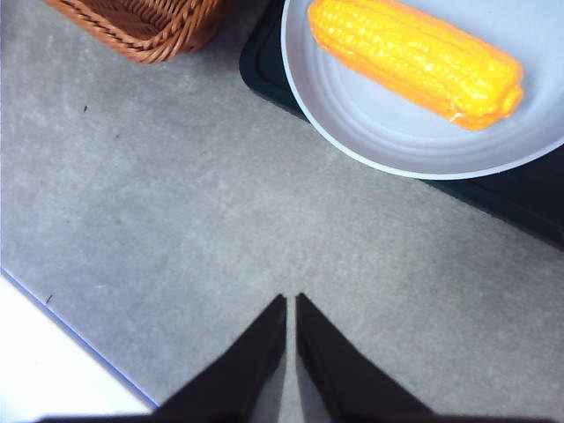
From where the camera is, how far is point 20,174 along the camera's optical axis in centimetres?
35.0

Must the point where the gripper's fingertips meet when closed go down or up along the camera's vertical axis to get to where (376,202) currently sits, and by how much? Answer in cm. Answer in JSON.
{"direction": "up", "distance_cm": 3.5}

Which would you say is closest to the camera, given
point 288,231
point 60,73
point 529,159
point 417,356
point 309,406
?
point 309,406

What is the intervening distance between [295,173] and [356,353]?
0.670 feet

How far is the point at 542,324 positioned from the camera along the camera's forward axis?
0.228 metres

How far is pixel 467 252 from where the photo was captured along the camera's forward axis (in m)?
0.244

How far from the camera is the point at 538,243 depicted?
0.234m

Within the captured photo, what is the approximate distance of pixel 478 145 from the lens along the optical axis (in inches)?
9.41

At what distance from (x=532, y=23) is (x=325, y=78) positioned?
129 mm

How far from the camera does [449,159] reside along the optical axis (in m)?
0.237

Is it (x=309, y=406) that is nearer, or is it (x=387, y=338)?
(x=309, y=406)

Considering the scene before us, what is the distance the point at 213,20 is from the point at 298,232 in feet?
0.529

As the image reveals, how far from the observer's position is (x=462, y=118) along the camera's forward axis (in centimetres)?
23.4

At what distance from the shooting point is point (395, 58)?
236 millimetres

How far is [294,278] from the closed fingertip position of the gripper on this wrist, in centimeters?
14.9

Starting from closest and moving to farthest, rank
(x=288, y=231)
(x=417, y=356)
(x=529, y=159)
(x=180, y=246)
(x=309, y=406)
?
(x=309, y=406)
(x=529, y=159)
(x=417, y=356)
(x=288, y=231)
(x=180, y=246)

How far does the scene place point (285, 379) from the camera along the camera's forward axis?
265 mm

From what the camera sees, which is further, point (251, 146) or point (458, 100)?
point (251, 146)

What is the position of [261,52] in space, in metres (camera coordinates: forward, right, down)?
(0.294, -0.020, -0.116)

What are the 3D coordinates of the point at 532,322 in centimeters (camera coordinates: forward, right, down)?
(23.0, 14.0, 6.5)

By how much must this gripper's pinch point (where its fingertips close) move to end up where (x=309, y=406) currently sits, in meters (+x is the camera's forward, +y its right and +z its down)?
(-0.032, 0.004, 0.015)

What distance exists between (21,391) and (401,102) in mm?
372

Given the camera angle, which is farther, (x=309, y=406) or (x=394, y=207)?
(x=394, y=207)

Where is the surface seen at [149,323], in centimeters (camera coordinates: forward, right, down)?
(29.8, -10.4, 8.5)

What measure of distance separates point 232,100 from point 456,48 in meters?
0.157

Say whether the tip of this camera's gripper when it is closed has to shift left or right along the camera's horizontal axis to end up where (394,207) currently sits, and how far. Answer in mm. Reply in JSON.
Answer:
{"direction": "right", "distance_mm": 68}

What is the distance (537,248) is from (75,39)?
39.2 centimetres
